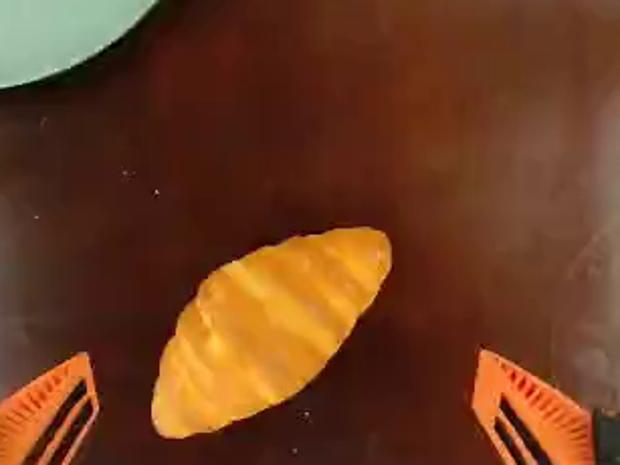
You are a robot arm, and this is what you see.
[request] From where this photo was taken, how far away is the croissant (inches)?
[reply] approximately 8.2 in
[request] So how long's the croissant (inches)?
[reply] approximately 4.6 in
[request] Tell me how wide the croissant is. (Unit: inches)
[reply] approximately 2.5 in
